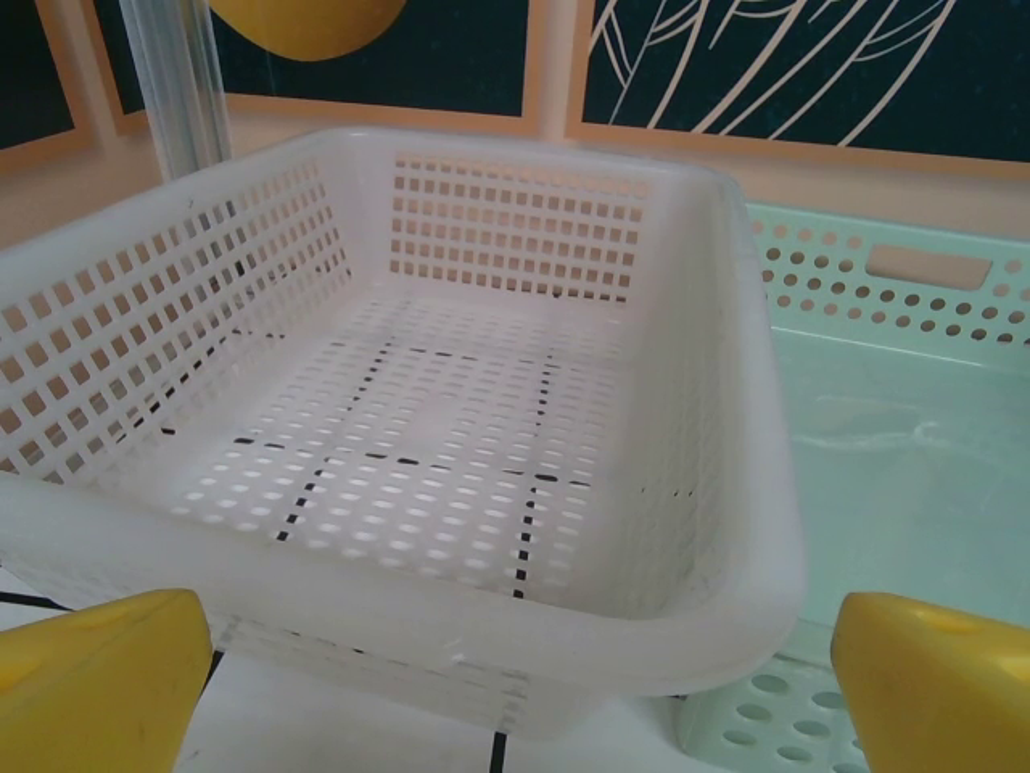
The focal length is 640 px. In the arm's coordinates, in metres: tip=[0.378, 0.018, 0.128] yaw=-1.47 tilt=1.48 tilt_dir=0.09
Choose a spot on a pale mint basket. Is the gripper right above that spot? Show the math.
Pale mint basket: at (906, 387)
Where the gripper would land: below the picture
Offset right in the picture ≈ 0.241 m
Offset up in the picture ≈ 0.261 m
Picture right, in the arm's axes = (cos(yaw), sin(yaw)) = (cos(-1.47), sin(-1.47)) = (0.101, -0.995)
Picture up, in the arm's axes = (-sin(yaw), cos(yaw)) = (0.995, 0.101)
Move = offset right × picture right + offset up × picture up = 0.241 × (0.101, -0.995) + 0.261 × (0.995, 0.101) = (0.284, -0.213) m
Target = tip + move = (0.378, 0.018) + (0.284, -0.213) = (0.662, -0.195) m
Length of the move = √(0.284² + (-0.213)²) = 0.355 m
Lined up (within 0.02 m)? 0.355 ≥ 0.02, so no
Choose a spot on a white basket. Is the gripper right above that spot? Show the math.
White basket: at (345, 369)
Where the gripper would land: below the picture
Offset right in the picture ≈ -0.090 m
Offset up in the picture ≈ 0.252 m
Picture right, in the arm's axes = (cos(yaw), sin(yaw)) = (cos(-1.47), sin(-1.47)) = (0.101, -0.995)
Picture up, in the arm's axes = (-sin(yaw), cos(yaw)) = (0.995, 0.101)
Move = offset right × picture right + offset up × picture up = -0.090 × (0.101, -0.995) + 0.252 × (0.995, 0.101) = (0.242, 0.115) m
Target = tip + move = (0.378, 0.018) + (0.242, 0.115) = (0.620, 0.133) m
Length of the move = √(0.242² + 0.115²) = 0.268 m
Lined up (within 0.02 m)? 0.268 ≥ 0.02, so no
